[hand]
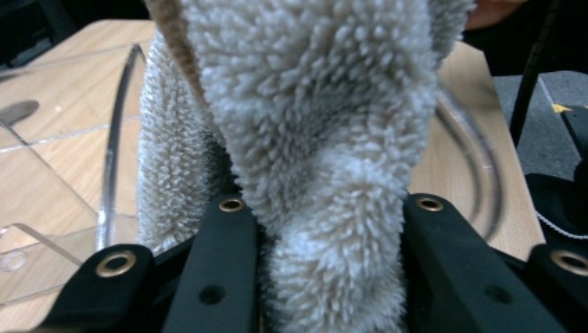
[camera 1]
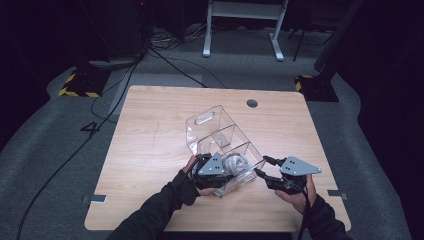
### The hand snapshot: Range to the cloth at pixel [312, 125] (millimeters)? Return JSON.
{"result_mm": 64}

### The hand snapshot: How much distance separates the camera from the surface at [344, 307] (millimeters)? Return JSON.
{"result_mm": 62}

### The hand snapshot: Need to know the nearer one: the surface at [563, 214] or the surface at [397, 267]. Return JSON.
{"result": "surface at [397, 267]"}

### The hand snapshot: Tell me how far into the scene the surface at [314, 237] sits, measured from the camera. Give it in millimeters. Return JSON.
{"result_mm": 66}

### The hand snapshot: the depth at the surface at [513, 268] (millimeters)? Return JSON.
{"result_mm": 68}

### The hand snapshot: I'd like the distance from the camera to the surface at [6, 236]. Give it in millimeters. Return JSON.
{"result_mm": 229}

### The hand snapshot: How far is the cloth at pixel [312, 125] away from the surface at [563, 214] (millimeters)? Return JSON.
{"result_mm": 334}

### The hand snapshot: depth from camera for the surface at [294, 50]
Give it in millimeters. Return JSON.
{"result_mm": 55}

